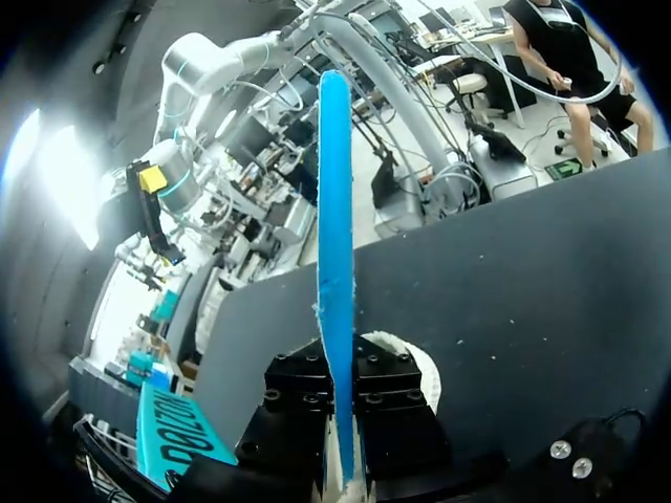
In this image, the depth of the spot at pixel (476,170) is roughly 85 centimeters.
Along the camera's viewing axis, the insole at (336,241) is 7 centimeters out.
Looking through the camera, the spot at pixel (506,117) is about 120 centimeters away.
